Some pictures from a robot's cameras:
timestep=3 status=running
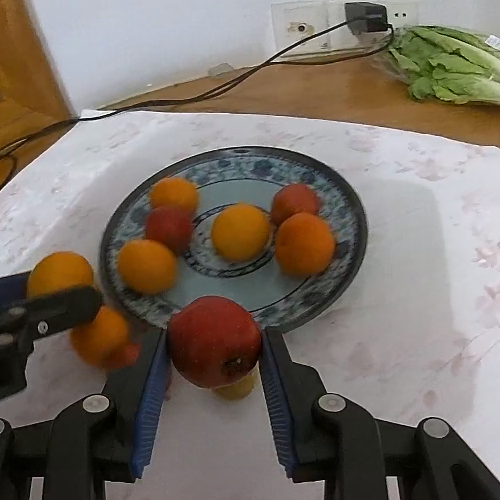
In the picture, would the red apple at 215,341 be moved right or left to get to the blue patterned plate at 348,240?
right

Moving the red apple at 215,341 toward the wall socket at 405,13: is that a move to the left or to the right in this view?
right

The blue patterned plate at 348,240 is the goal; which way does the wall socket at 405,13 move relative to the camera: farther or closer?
closer

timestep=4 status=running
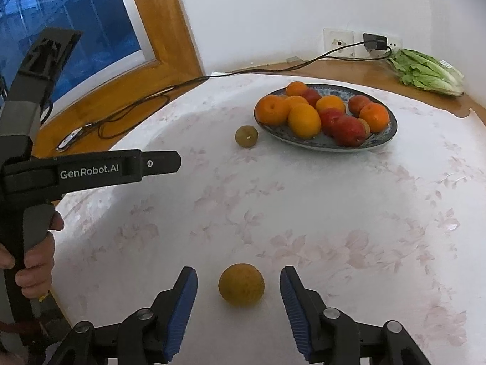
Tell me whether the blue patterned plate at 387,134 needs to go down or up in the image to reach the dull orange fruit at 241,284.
down

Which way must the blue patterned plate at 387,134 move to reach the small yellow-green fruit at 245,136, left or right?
left

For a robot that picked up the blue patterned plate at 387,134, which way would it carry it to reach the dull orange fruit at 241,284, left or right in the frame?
left

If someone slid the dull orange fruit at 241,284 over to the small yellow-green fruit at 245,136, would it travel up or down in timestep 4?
up

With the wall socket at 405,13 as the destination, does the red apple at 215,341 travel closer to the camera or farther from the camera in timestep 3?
farther

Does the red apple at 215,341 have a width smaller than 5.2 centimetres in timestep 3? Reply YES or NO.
YES

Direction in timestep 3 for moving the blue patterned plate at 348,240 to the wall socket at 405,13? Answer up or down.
up

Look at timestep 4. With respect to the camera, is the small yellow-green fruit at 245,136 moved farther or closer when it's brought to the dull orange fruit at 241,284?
closer

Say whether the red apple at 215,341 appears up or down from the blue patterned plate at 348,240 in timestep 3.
down

